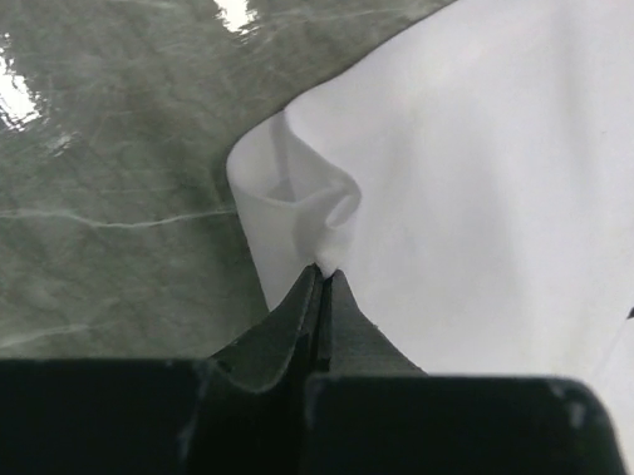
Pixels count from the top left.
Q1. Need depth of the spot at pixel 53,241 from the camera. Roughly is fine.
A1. 16 cm

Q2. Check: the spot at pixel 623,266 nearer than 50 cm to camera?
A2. yes

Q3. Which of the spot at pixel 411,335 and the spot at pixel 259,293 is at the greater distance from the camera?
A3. the spot at pixel 411,335

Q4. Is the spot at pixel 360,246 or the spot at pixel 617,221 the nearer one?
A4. the spot at pixel 360,246

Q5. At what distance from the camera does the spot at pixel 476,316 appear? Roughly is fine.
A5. 24 cm

